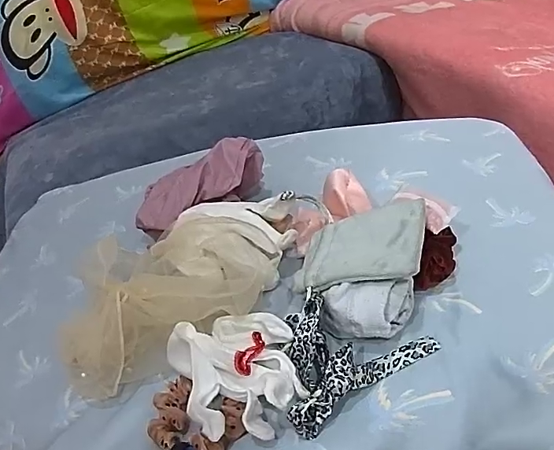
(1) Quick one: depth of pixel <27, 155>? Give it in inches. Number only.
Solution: 32.4
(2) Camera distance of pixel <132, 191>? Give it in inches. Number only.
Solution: 23.4
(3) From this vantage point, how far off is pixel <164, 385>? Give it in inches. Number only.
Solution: 13.2
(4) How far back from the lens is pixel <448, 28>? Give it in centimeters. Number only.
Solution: 74.1
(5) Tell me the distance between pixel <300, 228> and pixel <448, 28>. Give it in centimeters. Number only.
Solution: 54.6
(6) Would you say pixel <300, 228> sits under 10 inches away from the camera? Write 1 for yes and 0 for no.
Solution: 0
